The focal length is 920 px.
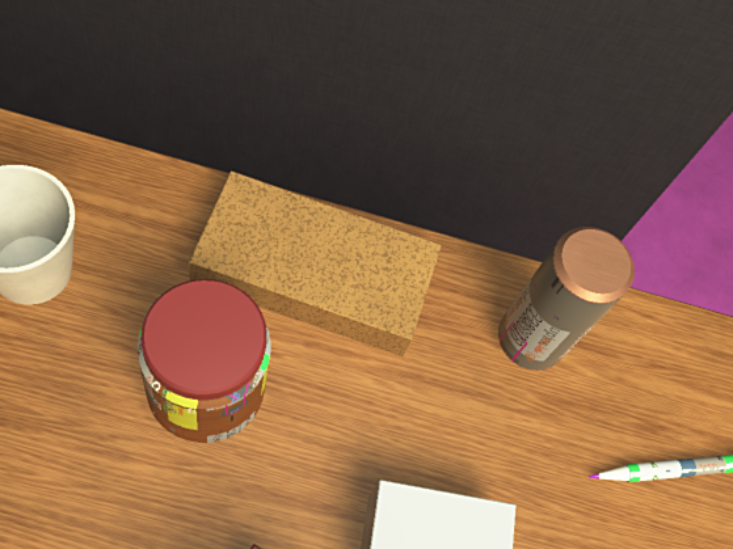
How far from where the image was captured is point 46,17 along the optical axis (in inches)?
46.63

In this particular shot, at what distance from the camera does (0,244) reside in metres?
0.649

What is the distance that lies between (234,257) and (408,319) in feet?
0.424

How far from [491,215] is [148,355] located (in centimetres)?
88.1

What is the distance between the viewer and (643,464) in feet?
2.130

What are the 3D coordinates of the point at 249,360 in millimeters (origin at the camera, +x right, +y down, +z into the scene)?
(-69, 51, 543)

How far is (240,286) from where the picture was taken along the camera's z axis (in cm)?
64.7

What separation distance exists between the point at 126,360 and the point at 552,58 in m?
0.625

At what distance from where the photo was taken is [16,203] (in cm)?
63.0

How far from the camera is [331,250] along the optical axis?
0.657m

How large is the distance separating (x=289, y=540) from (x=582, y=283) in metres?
0.252

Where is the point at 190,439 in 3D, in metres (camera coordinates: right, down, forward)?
(-0.116, 0.109, 0.610)

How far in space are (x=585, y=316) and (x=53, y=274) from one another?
0.347 meters

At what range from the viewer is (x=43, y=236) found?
661 mm

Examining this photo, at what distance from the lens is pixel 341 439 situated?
25.02 inches

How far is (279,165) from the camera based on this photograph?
4.474 ft

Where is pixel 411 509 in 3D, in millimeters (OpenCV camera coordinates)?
(28, 146, 571)

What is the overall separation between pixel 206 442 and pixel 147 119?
0.826m

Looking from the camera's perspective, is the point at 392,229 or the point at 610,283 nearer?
the point at 610,283
